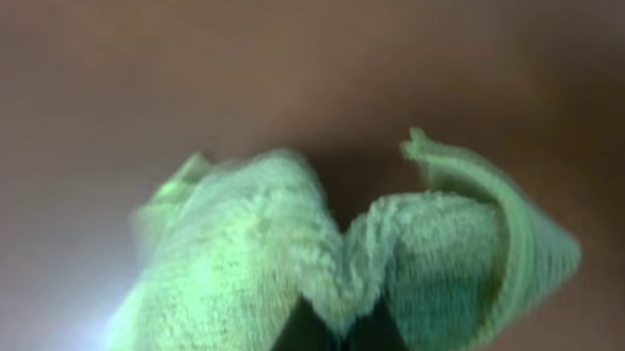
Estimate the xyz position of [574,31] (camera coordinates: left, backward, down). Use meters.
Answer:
(-0.203, -0.303, -0.112)

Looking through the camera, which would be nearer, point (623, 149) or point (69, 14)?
point (623, 149)

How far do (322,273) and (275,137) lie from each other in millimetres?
225

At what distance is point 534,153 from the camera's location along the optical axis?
0.289 m

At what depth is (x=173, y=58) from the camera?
1.022 ft

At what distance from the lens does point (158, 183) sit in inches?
11.71

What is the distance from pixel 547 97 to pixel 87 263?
0.345 m

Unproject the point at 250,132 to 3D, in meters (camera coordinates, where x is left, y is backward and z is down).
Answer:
(0.044, -0.300, -0.031)

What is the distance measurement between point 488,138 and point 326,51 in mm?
135

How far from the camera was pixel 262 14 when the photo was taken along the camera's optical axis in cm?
31.4

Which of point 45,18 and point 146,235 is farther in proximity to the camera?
point 45,18

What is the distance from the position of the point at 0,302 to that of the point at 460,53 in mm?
362

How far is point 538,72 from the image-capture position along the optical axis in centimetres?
29.9

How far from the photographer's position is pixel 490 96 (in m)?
0.297

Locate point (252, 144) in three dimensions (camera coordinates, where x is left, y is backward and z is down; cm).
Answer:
(4.2, -29.9, -2.3)

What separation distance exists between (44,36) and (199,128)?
0.461 ft

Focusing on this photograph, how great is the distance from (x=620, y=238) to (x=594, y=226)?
1.9 cm

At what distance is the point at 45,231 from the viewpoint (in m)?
0.295

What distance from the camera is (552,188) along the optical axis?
0.285 m

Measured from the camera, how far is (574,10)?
306 millimetres

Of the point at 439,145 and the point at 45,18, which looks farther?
the point at 45,18
